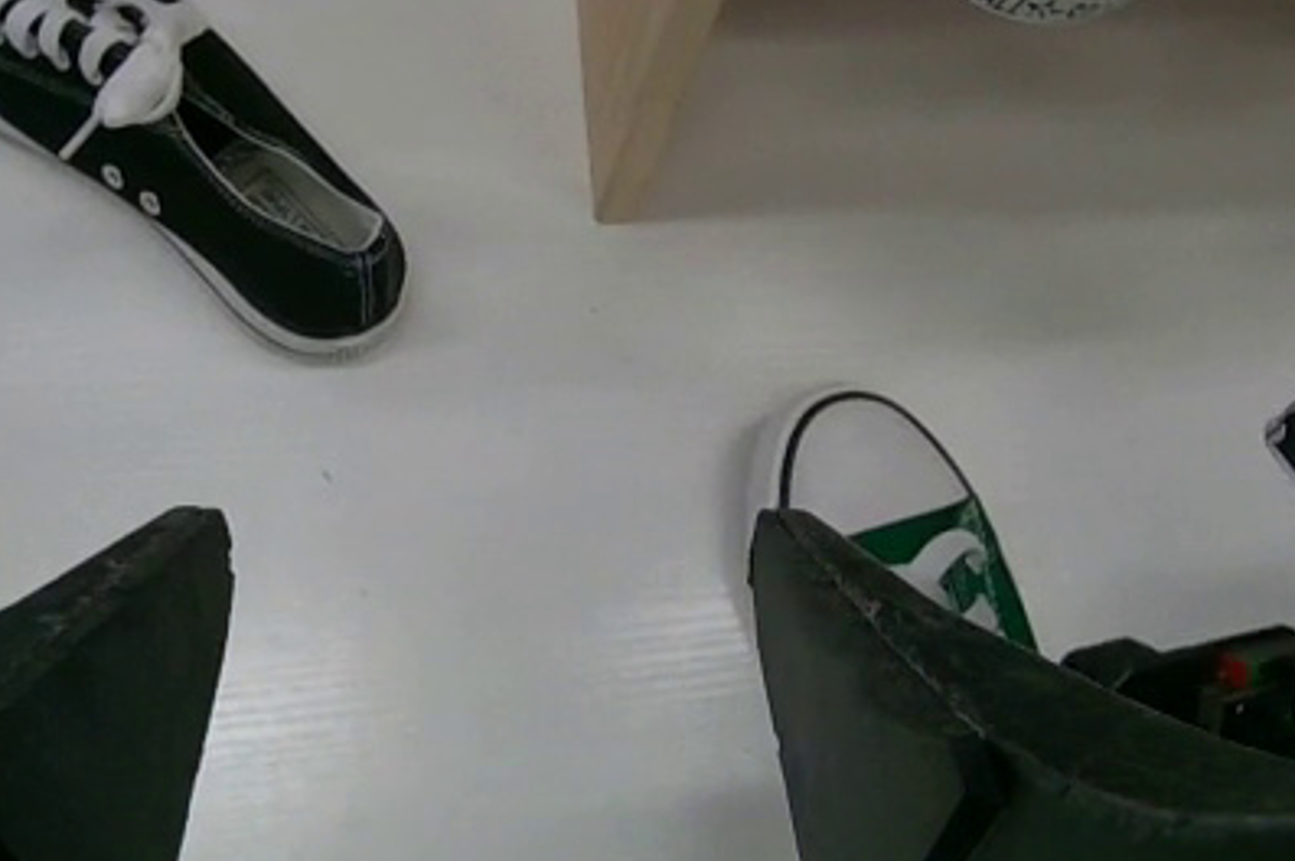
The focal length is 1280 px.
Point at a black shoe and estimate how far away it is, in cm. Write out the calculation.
Position in the image: (53, 34)
Edge pixels: (86, 174), (202, 21)
Apparent span = √((202 - 86)² + (174 - 21)²) = 192 px
Physical span ≈ 6.9 cm
Distance from the camera = focal length · physical span / apparent span = 1280 · 6.9 / 192 = 46.0 cm
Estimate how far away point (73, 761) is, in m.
0.101
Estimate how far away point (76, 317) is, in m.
0.469
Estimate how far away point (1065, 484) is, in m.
0.495
